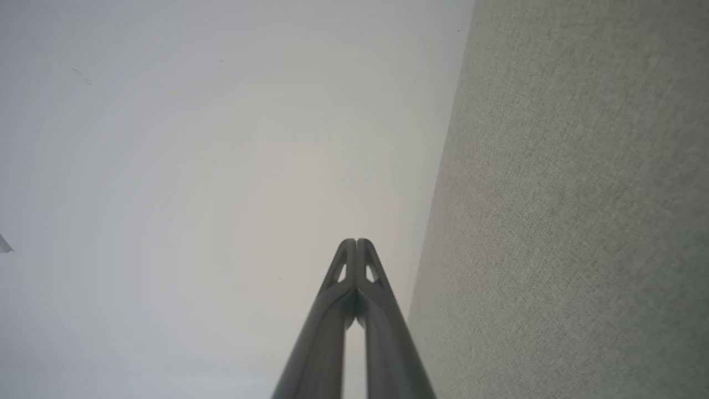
Please verify whether the lens is less than 20 centimeters from pixel (243, 58). Answer yes or no.

no

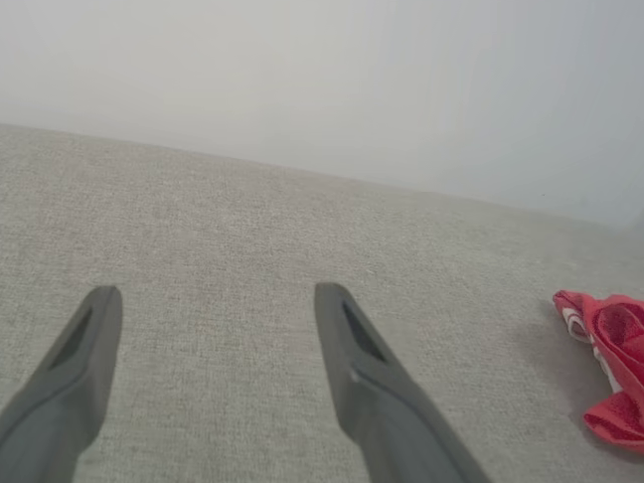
Please verify whether the lens is less than 4 centimeters from pixel (115, 305). Answer yes or no.

no

